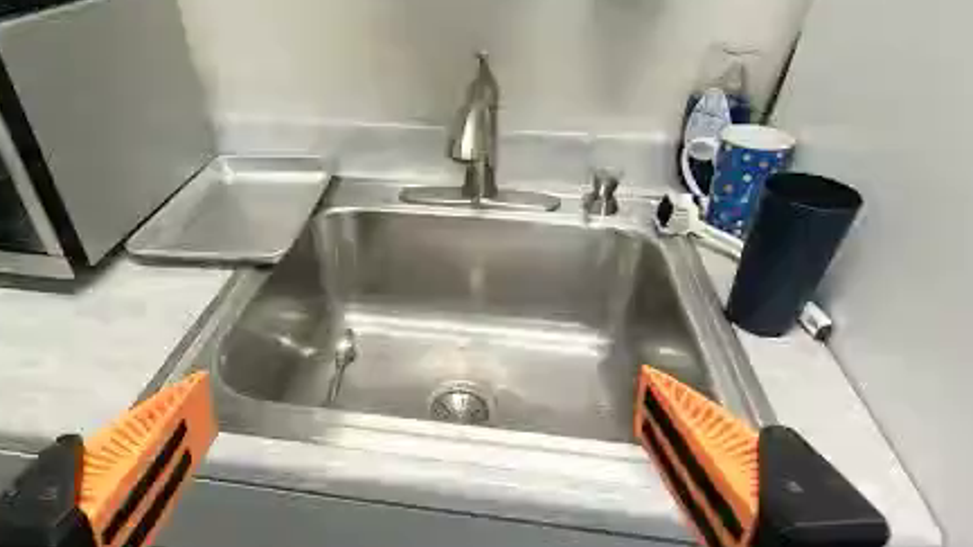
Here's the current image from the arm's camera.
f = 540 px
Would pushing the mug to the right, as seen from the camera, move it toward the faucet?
no
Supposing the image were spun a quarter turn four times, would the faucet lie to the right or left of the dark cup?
left
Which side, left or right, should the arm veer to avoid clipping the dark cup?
left
